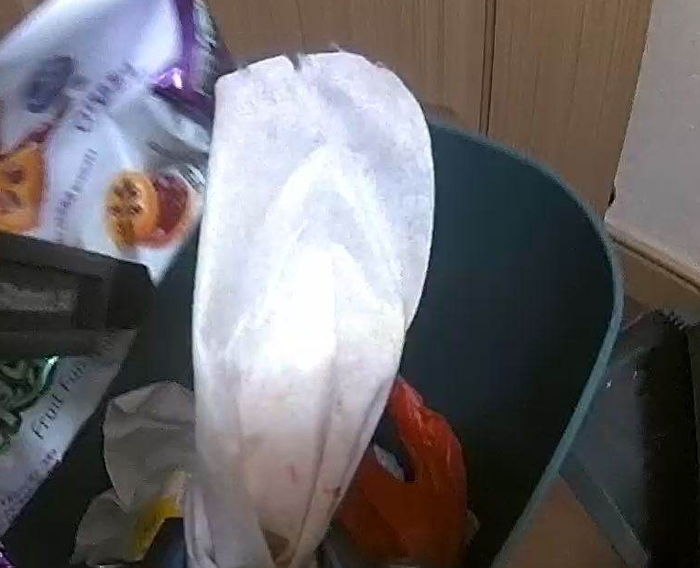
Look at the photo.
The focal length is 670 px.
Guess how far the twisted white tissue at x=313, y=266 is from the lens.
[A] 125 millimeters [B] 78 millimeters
A
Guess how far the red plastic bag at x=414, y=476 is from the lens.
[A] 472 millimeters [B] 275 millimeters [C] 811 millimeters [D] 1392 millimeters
B
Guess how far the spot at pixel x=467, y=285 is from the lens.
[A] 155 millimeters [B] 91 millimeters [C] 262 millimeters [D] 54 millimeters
C
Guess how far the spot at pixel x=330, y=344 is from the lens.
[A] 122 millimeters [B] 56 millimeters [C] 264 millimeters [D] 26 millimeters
A
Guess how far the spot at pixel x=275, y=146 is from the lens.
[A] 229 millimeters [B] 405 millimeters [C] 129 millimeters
C
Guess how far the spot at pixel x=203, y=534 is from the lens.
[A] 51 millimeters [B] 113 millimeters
B
